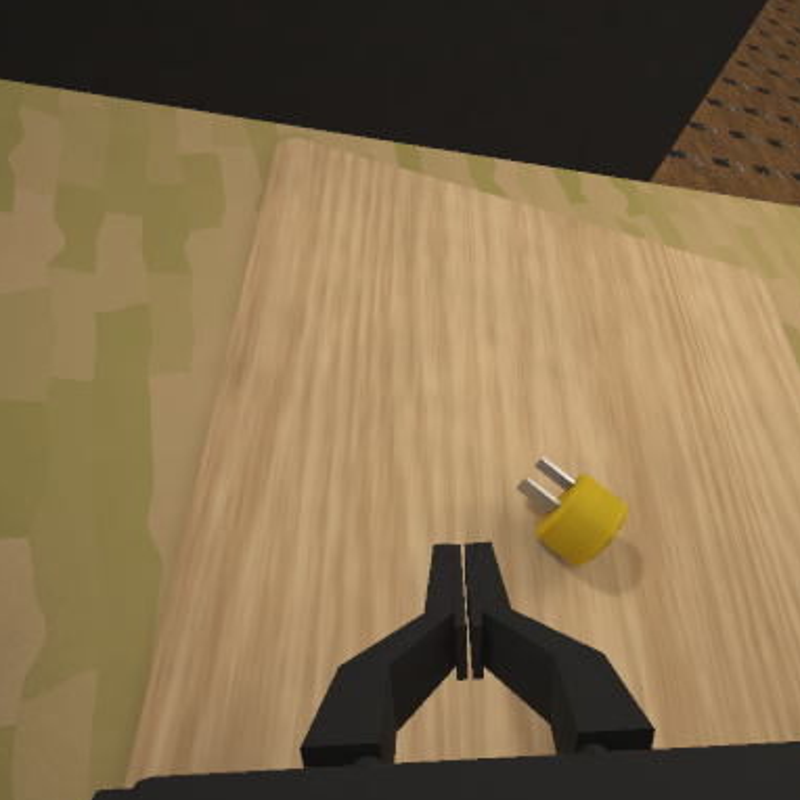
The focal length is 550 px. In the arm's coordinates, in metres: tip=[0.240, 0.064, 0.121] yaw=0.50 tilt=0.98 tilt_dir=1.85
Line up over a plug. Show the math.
Plug: pixel (576, 516)
Where the gripper would land if lowered vertically: (414, 619)
Gap right in the picture ≈ 0.054 m
Gap up in the picture ≈ 0.033 m
Picture right, in the arm's axes = (cos(yaw), sin(yaw)) = (cos(0.50), sin(0.50)) = (0.878, 0.479)
Picture up, in the arm's axes = (-sin(yaw), cos(yaw)) = (-0.479, 0.878)
Move = gap right · picture right + gap up · picture up = 0.054 · (0.878, 0.479) + 0.033 · (-0.479, 0.878) = (0.032, 0.055) m
Goal = tip + move = (0.240, 0.064) + (0.032, 0.055) = (0.272, 0.119) m
Length of the move = √(0.032² + 0.055²) = 0.064 m
Lined up to begin with (within 0.02 m)? 0.064 ≥ 0.02, so no
